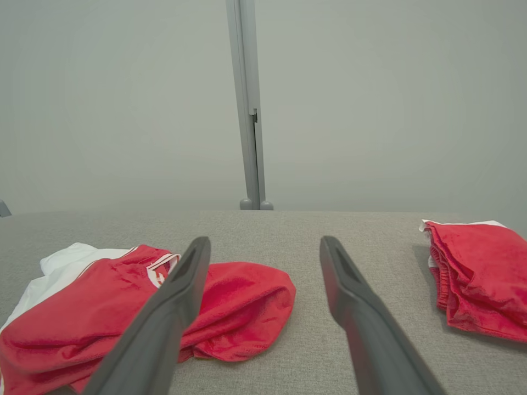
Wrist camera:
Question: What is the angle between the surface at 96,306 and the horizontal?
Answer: 8 degrees.

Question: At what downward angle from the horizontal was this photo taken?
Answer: 25 degrees.

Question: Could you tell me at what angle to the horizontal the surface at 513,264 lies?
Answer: 21 degrees.

